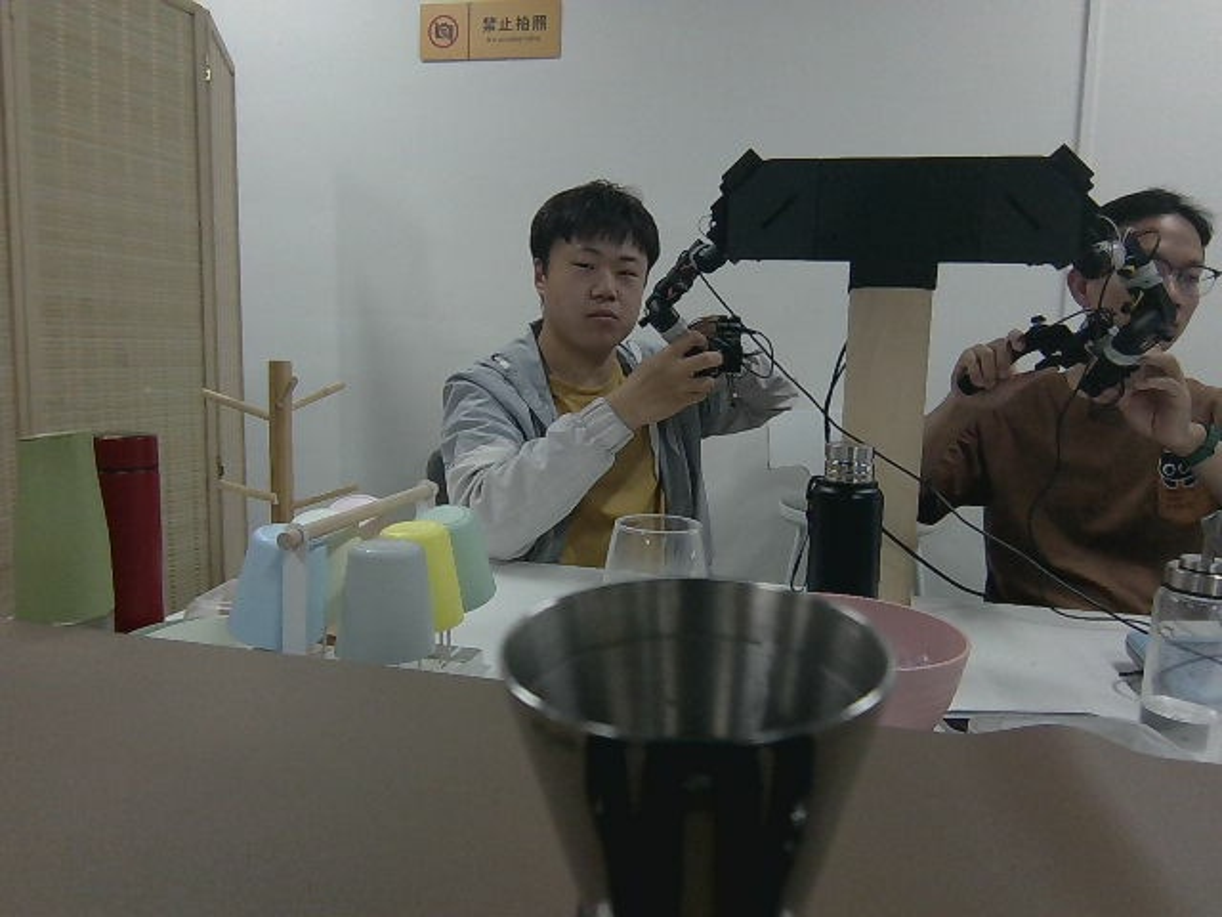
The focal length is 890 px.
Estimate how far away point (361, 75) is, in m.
2.49
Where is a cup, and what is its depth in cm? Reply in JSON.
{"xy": [655, 545], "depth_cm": 60.0}
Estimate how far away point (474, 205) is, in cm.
247.9
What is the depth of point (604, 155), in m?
2.41
